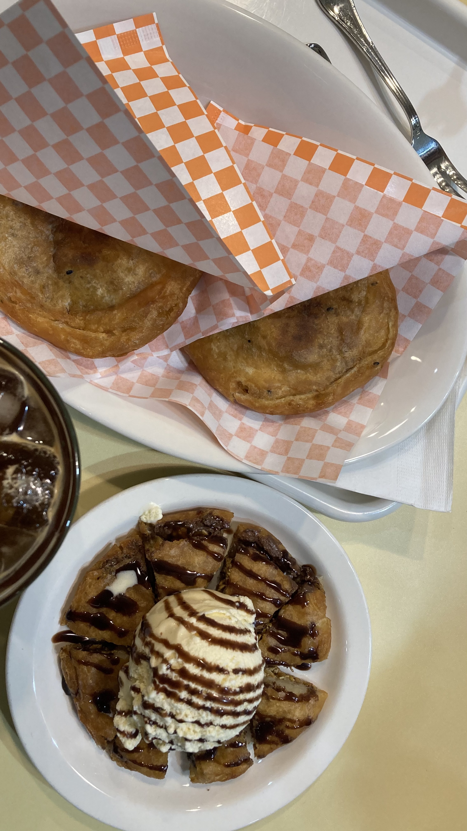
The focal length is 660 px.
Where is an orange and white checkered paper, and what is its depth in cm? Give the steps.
Pixel: (187, 141)
Opposite edges: (112, 24), (282, 288)
Apparent size = √((282 - 112)² + (288 - 24)²) = 314 px
Real size ≈ 12.5 cm
Depth = focal length · real size / apparent size = 660 · 12.5 / 314 = 26.3 cm
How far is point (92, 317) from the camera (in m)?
0.281
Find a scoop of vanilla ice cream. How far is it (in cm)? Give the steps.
Pixel: (190, 673)
Opposite edges: (132, 748), (234, 596)
Apparent size = √((234 - 132)² + (748 - 596)²) = 183 px
Real size ≈ 8.5 cm
Depth = focal length · real size / apparent size = 660 · 8.5 / 183 = 30.7 cm
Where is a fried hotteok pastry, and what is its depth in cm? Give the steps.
Pixel: (305, 349)
Opposite edges: (208, 382), (398, 316)
Apparent size = √((398 - 208)² + (382 - 316)²) = 201 px
Real size ≈ 9.0 cm
Depth = focal length · real size / apparent size = 660 · 9.0 / 201 = 29.6 cm
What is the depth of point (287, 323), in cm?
29.3
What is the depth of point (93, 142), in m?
0.236
